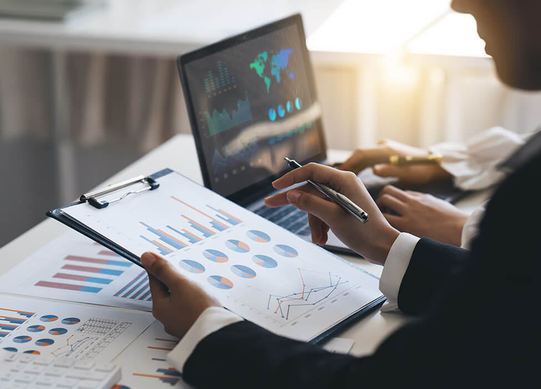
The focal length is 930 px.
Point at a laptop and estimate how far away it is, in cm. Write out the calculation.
Position in the image: (255, 115)
Opposite edges: (242, 34), (272, 220)
Span in pixels = sqrt((272 - 242)^2 + (220 - 34)^2) = 188 px
True span ≈ 22.5 cm
Distance from the camera = focal length * true span / span in pixels = 930 * 22.5 / 188 = 111.3 cm
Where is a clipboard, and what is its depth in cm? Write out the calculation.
Position in the image: (257, 224)
Opposite edges: (85, 193), (377, 307)
Span in pixels = sqrt((377 - 85)^2 + (307 - 193)^2) = 313 px
True span ≈ 30.6 cm
Distance from the camera = focal length * true span / span in pixels = 930 * 30.6 / 313 = 90.9 cm
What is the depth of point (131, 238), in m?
0.871
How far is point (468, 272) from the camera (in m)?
0.671
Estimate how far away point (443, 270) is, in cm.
86.6
